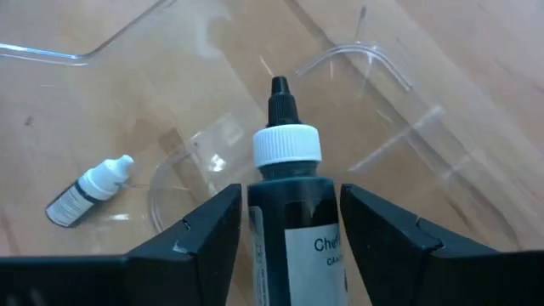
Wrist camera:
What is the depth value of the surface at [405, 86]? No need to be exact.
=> 5 inches
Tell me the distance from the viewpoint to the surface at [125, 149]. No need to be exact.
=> 6 inches
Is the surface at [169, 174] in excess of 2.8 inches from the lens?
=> yes
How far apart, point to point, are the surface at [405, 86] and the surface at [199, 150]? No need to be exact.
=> 4 inches
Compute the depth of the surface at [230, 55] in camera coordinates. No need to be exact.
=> 6 inches
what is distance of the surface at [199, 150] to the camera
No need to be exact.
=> 6 inches
